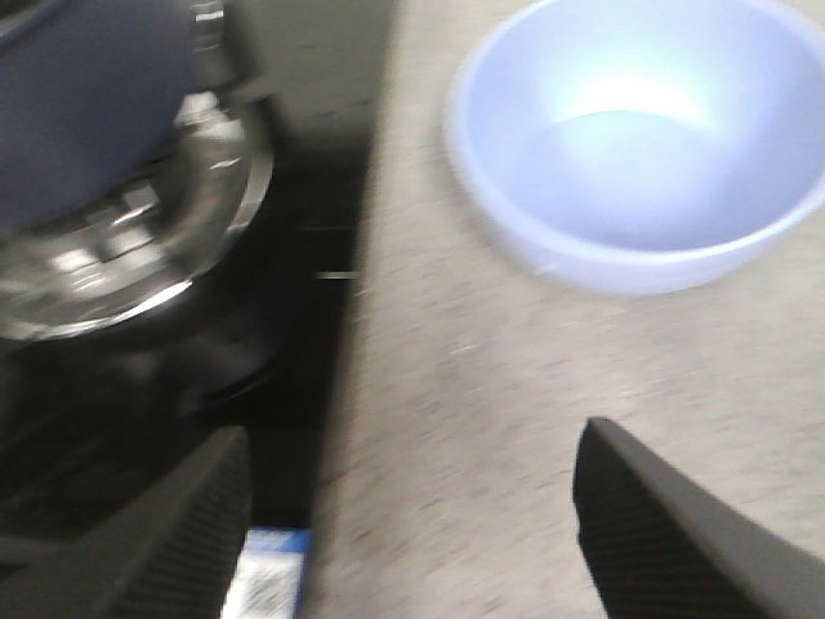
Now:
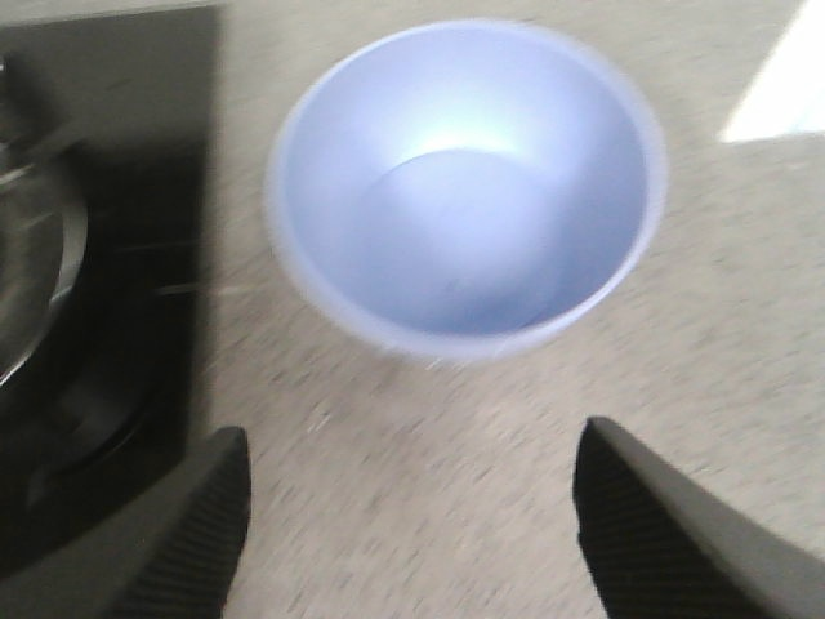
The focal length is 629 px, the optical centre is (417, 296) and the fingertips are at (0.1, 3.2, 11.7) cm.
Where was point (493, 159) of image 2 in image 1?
[661, 121]
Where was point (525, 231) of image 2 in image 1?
[692, 188]
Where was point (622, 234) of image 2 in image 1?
[804, 177]
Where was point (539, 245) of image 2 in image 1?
[707, 200]
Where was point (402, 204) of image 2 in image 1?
[567, 157]
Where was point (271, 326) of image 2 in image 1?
[427, 260]
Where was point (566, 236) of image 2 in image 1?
[738, 190]
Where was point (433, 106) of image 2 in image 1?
[609, 62]
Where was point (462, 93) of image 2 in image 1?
[639, 50]
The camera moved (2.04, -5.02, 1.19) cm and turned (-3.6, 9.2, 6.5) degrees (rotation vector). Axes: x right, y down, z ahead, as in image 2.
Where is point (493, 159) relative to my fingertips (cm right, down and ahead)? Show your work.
In image 1: (661, 121)
Lens distortion: small
Corrected for the turn = (661, 121) rotated by (3.6, -9.2, -6.5) degrees = (532, 66)
Disparity in y = 66 - 159 = -93 px
Pixels from centre = 66 - 296 = -230 px
Depth = (focal length · move down - pixels from centre · move ahead) / disparity = (629 · (-5.02) - (-230) · 1.19) / (-93) = (-3157.58 - (-273.7)) / (-93) = -2883.88 / (-93) = 31.0 cm
Right of the camera = (x - centre x) · depth / focal length = (493 - 417) · 31.0 / 629 = 3.7 cm
Down from the camera = (y - centre y) · depth / focal length = (159 - 296) · 31.0 / 629 = -6.8 cm
Offset = (right, down, depth) - fingertips = (3.7, -6.8, 31.0) - (0.1, 3.2, 11.7) = (3.6, -10.0, 19.3) cm
Between the fingers? no
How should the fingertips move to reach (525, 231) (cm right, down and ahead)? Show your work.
In image 1: (692, 188)
Lens distortion: small
Corrected for the turn = (692, 188) rotated by (3.6, -9.2, -6.5) degrees = (566, 130)
Disparity in y = 130 - 231 = -101 px
Pixels from centre = 130 - 296 = -166 px
Depth = (focal length · move down - pixels from centre · move ahead) / disparity = (629 · (-5.02) - (-166) · 1.19) / (-101) = (-3157.58 - (-197.54)) / (-101) = -2960.04 / (-101) = 29.3 cm
Right of the camera = (x - centre x) · depth / focal length = (525 - 417) · 29.3 / 629 = 5.0 cm
Down from the camera = (y - centre y) · depth / focal length = (231 - 296) · 29.3 / 629 = -3.0 cm
Offset = (right, down, depth) - fingertips = (5.0, -3.0, 29.3) - (0.1, 3.2, 11.7) = (4.9, -6.2, 17.6) cm
Between the fingers? no
